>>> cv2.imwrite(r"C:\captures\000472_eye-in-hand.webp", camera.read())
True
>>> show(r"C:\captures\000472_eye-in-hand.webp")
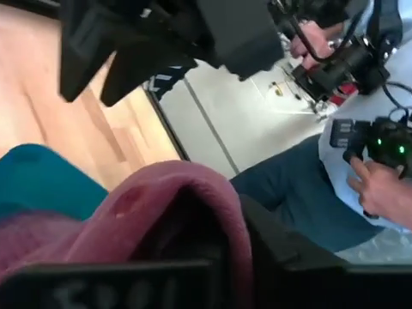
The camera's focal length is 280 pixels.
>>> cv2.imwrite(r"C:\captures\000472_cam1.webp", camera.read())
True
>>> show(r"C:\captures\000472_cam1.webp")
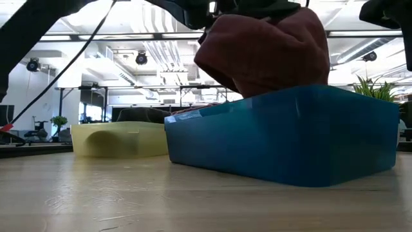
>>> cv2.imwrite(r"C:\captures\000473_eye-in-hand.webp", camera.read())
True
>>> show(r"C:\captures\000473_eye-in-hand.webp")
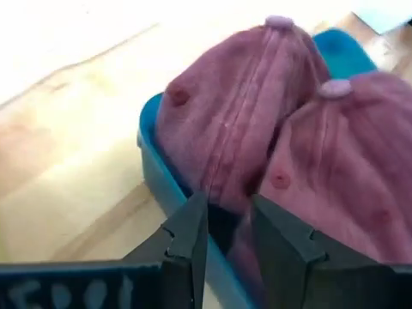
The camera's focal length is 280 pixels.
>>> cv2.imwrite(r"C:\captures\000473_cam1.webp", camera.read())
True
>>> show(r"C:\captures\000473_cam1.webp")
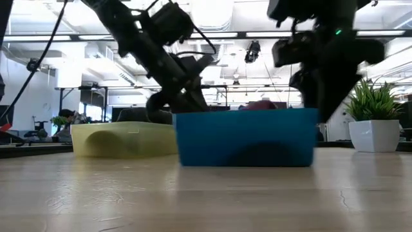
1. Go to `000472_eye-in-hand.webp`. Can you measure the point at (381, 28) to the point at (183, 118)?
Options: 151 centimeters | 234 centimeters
151 centimeters
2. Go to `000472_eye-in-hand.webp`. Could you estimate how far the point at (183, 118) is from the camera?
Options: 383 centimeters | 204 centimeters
204 centimeters
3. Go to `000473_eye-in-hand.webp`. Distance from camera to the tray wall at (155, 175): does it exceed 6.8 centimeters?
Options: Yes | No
Yes
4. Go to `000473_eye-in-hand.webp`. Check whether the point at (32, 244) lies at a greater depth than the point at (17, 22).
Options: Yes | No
No
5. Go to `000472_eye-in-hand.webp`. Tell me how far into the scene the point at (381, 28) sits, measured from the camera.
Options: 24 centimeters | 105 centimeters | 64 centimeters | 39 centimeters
64 centimeters
